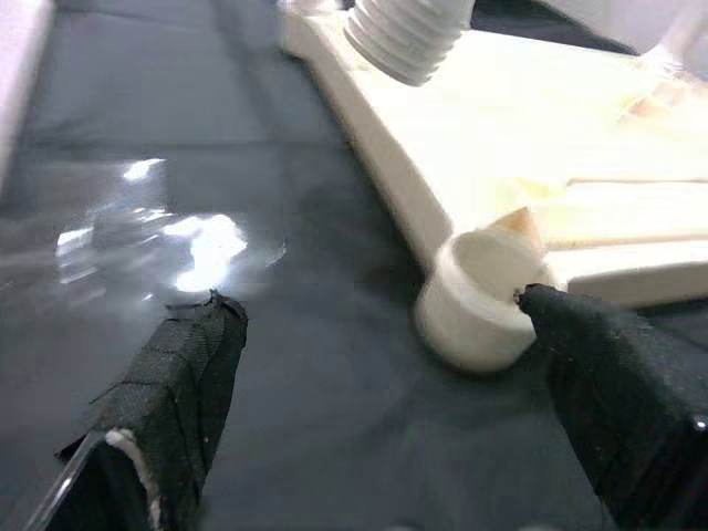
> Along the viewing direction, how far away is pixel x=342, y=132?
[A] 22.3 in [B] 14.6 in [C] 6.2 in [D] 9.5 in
[B] 14.6 in
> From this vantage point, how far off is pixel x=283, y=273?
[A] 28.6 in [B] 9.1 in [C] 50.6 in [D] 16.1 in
[B] 9.1 in
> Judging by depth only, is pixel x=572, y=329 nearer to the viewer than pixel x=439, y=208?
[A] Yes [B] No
[A] Yes
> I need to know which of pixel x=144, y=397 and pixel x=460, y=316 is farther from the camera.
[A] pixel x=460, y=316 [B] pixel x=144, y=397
[A] pixel x=460, y=316
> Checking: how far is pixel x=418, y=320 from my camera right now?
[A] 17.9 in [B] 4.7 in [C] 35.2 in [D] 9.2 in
[D] 9.2 in
